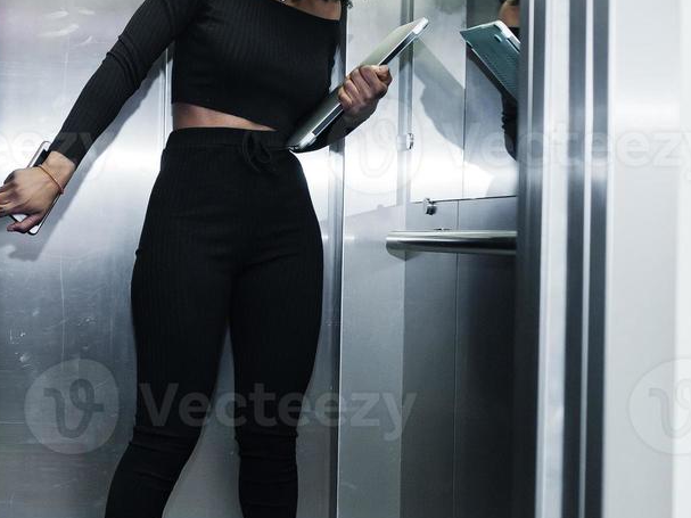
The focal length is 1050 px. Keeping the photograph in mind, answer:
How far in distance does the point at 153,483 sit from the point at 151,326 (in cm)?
29

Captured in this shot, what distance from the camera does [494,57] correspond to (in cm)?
190

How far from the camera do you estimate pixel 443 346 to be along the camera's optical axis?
2.20 m

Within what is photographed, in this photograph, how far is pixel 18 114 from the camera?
223 centimetres

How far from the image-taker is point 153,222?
79.4 inches

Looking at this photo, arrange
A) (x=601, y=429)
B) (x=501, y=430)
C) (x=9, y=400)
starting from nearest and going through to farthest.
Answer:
(x=601, y=429)
(x=501, y=430)
(x=9, y=400)

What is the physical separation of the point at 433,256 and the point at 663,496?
0.82 metres

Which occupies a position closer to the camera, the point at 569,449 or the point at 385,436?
the point at 569,449

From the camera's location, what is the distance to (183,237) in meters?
1.98

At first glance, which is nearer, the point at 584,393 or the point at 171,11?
the point at 584,393

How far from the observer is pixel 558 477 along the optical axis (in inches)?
62.7

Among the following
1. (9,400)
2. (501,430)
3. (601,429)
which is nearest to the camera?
(601,429)

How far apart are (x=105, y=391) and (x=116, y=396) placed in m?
0.03

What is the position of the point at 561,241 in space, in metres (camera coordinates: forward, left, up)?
(1.57, -0.30, 0.03)

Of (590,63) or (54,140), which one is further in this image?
(54,140)

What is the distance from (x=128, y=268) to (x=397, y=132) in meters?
0.68

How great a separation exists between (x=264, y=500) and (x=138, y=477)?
274 millimetres

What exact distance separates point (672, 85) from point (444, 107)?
0.74 metres

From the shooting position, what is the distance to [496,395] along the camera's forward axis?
1.93 m

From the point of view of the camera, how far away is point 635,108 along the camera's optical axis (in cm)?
151

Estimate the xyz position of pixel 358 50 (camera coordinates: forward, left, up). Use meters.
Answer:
(2.41, -0.03, 0.48)

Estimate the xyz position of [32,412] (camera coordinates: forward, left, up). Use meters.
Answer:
(2.27, 0.69, -0.34)

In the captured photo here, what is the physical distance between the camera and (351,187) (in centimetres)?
240
